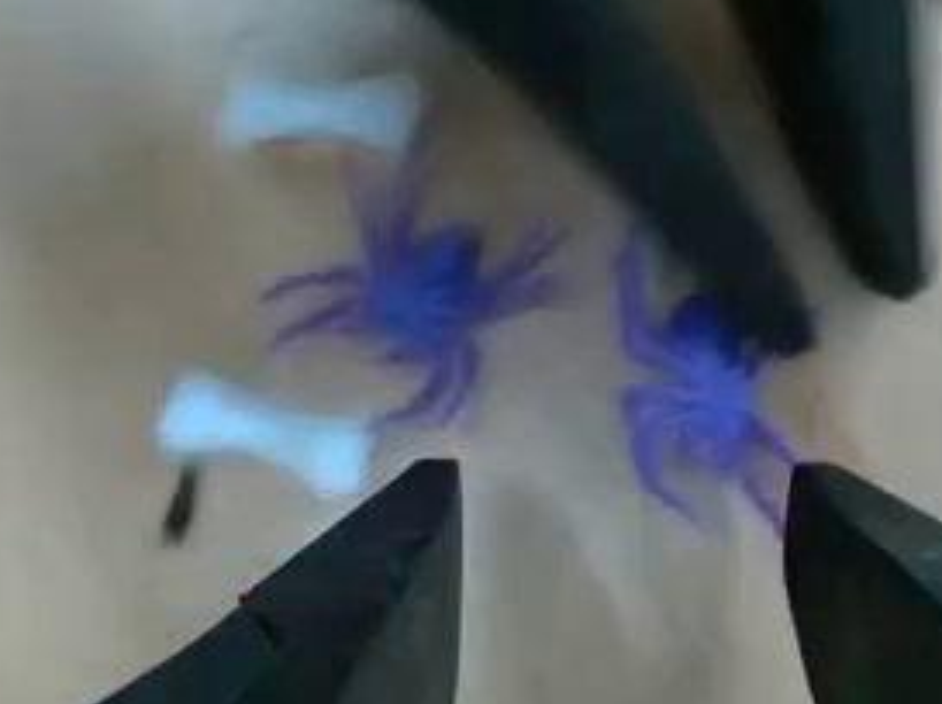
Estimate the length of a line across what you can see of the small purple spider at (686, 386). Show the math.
True span ≈ 1.6 cm
Opposite edges: (623, 408), (760, 362)
Apparent span = √((760 − 623)² + (408 − 362)²) = 145 px
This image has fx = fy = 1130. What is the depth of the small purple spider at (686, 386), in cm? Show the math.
Distance from the camera = focal length × true span ÷ apparent span = 1130 × 1.6 ÷ 145 = 12.5 cm
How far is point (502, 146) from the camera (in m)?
0.135
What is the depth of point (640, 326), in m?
0.127
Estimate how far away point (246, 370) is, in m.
0.133
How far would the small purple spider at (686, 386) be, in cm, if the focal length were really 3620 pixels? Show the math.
Distance from the camera = focal length × true span ÷ apparent span = 3620 × 1.6 ÷ 145 = 39.9 cm
